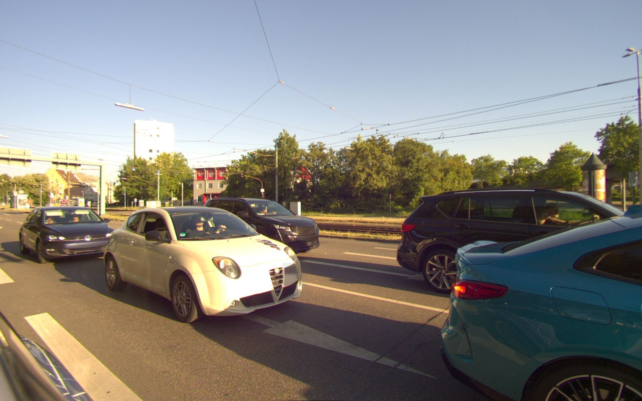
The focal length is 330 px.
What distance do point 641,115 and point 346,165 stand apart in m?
36.8

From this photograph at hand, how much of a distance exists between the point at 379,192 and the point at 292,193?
56.9 ft

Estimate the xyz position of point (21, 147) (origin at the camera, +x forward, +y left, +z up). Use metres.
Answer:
(32.20, 28.46, 4.91)

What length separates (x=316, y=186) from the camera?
56.5 meters

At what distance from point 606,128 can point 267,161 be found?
62579 millimetres

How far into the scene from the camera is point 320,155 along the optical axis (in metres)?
55.8

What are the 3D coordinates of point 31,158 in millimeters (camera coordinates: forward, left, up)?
(33251, 28320, 3944)

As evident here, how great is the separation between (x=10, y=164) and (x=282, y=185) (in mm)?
38301

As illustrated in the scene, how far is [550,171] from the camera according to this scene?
2925 inches

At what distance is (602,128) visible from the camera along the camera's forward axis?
58.9m

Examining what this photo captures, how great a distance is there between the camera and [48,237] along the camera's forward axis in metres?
8.39

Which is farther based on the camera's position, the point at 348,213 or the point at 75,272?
the point at 348,213

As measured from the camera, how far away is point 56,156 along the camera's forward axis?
35.2m

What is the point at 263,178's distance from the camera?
67463mm

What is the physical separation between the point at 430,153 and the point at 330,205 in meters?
16.6

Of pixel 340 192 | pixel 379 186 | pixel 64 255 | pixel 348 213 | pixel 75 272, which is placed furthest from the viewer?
pixel 340 192

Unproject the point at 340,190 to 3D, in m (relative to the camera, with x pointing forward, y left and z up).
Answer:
(52.85, -3.89, 1.31)

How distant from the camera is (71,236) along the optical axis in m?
8.49

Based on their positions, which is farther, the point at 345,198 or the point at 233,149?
the point at 345,198

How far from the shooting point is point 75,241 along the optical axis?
8632 mm

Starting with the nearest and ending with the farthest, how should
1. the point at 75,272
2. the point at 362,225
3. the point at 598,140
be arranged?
the point at 75,272, the point at 362,225, the point at 598,140

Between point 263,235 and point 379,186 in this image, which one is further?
point 379,186

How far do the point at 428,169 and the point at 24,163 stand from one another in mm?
48110
